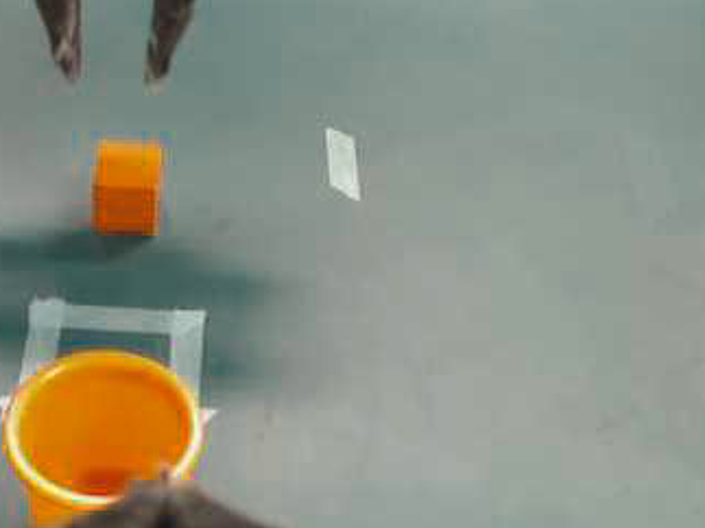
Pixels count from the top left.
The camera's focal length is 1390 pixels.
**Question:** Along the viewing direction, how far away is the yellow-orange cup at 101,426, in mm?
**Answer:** 458 mm

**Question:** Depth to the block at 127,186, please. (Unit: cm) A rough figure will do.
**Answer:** 56 cm

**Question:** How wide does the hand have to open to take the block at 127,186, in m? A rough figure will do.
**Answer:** 0.03 m

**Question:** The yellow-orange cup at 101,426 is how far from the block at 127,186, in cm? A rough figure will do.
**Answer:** 15 cm

